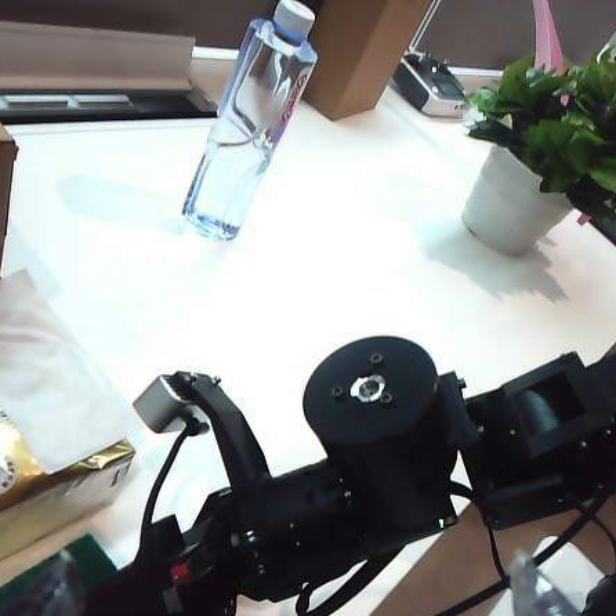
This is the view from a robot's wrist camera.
Operator: Suppose a lens blur is added that grows stronger with distance from the camera. Which of the bottle at (278,55) or the potted plant at (584,145) would be more blurred?
Robot: The potted plant
Operator: Would sliding the potted plant at (584,145) rightward in the image start closing the horizontal gap to the bottle at (278,55)?
Robot: No
Operator: In this photo, which way should my eyes move to go from the bottle at (278,55) to the potted plant at (584,145), left or right?
Robot: Right
Operator: The white pot at (507,213) would linger in the frame longest under a pan in which direction, right or left?
Robot: Right
Operator: With focus locked on the bottle at (278,55), does the potted plant at (584,145) sit behind the focus or in front of the focus?
Robot: Behind the focus
